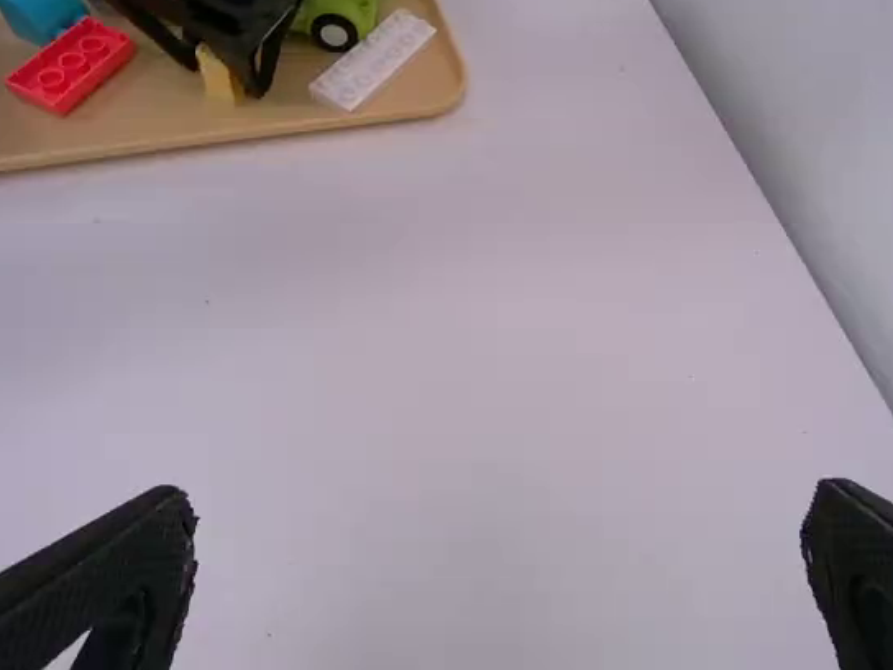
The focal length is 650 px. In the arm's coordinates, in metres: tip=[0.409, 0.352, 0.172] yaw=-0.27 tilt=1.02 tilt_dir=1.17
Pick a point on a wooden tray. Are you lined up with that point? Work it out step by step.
Wooden tray: pixel (153, 110)
Where the gripper would land, going straight down: (410, 624)
Gap right in the image ≈ -0.165 m
Gap up in the image ≈ 0.260 m
Image right, in the arm's axes = (cos(yaw), sin(yaw)) = (cos(-0.27), sin(-0.27)) = (0.964, -0.267)
Image up, in the arm's axes = (-sin(yaw), cos(yaw)) = (0.267, 0.964)
Move = gap right * image right + gap up * image up = -0.165 * (0.964, -0.267) + 0.260 * (0.267, 0.964) = (-0.090, 0.295) m
New position = tip + move = (0.409, 0.352) + (-0.090, 0.295) = (0.319, 0.647) m
Length of the move = sqrt((-0.090)^2 + 0.295^2) = 0.308 m
Lined up (within 0.02 m)? 0.308 >= 0.02, so no
